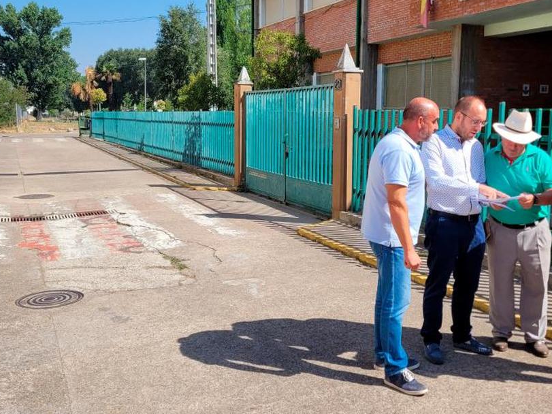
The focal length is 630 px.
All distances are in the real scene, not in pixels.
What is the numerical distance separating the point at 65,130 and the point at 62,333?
54.2 metres

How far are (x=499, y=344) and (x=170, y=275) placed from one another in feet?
11.5

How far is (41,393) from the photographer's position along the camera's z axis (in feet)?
12.8

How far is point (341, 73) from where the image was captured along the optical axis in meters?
9.74

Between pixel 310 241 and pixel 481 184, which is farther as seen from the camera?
pixel 310 241

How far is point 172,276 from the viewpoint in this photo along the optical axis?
22.2 ft

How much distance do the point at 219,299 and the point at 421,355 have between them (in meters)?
2.07

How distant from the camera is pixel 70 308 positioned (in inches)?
220

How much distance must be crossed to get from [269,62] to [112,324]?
18.4 meters

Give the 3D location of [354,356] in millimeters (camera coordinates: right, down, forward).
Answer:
(553, 1055, 4491)

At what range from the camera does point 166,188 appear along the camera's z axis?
1412 centimetres

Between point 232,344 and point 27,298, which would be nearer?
point 232,344

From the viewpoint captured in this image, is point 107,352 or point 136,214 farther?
point 136,214

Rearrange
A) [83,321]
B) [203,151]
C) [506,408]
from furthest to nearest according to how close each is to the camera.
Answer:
[203,151] > [83,321] > [506,408]

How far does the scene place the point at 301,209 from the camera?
37.6 feet

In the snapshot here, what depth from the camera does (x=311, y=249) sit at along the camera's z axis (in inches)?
318

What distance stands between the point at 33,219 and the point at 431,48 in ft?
42.3

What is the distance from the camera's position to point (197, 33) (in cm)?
4904

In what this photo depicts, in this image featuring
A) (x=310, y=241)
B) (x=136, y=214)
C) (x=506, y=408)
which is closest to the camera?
(x=506, y=408)

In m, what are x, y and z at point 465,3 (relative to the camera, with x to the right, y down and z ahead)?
(4.59, -4.91, 15.22)

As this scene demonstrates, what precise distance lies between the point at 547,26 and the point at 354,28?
7.77 metres

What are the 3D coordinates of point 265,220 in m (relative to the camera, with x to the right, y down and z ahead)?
(-0.16, 0.22, 10.24)

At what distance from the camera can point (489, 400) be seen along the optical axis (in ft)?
12.5
